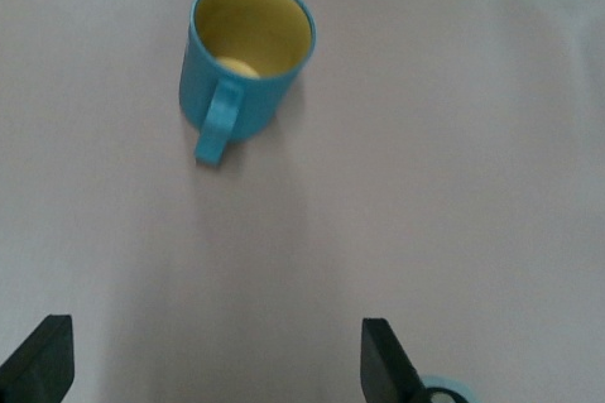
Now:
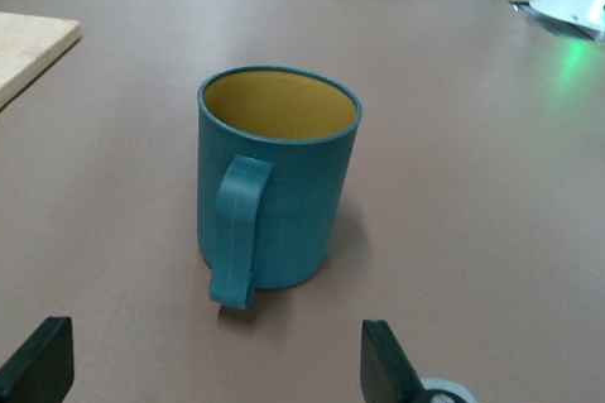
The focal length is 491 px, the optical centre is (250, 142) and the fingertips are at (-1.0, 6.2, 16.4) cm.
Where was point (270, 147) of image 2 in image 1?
[246, 81]
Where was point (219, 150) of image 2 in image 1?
[206, 71]
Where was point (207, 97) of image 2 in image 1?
[196, 12]
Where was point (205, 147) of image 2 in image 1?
[193, 64]
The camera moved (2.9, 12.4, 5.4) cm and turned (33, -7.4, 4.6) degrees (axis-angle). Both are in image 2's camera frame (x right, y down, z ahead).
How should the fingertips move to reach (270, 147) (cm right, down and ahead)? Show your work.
Match in image 1: (246, 81)
Lens distortion: small
Without the rotation = (246, 81) rotated by (-33, 7.4, -4.6) degrees = (322, 379)
Disparity in y = 379 - 147 = 232 px
Pixels from centre = 379 - 142 = 237 px
Depth = (focal length * move down - pixels from centre * move ahead) / disparity = (491 * 12.4 - 237 * 5.4) / 232 = (6088.4 - 1279.8) / 232 = 4808.6 / 232 = 20.7 cm
Right of the camera = (x - centre x) * depth / focal length = (270 - 250) * 20.7 / 491 = 0.8 cm
Down from the camera = (y - centre y) * depth / focal length = (147 - 142) * 20.7 / 491 = 0.2 cm
Offset = (right, down, depth) - fingertips = (0.8, 0.2, 20.7) - (-1.0, 6.2, 16.4) = (1.8, -6.0, 4.3) cm
Is that point where the fingertips would close? no
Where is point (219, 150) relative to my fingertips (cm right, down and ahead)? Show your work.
Match in image 1: (206, 71)
Lens distortion: small
Without the rotation = (206, 71) rotated by (-33, 7.4, -4.6) degrees = (277, 370)
Disparity in y = 370 - 150 = 220 px
Pixels from centre = 370 - 142 = 228 px
Depth = (focal length * move down - pixels from centre * move ahead) / disparity = (491 * 12.4 - 228 * 5.4) / 220 = (6088.4 - 1231.2) / 220 = 4857.2 / 220 = 22.1 cm
Right of the camera = (x - centre x) * depth / focal length = (219 - 250) * 22.1 / 491 = -1.4 cm
Down from the camera = (y - centre y) * depth / focal length = (150 - 142) * 22.1 / 491 = 0.4 cm
Offset = (right, down, depth) - fingertips = (-1.4, 0.4, 22.1) - (-1.0, 6.2, 16.4) = (-0.4, -5.8, 5.7) cm
Is that point where the fingertips would close? no
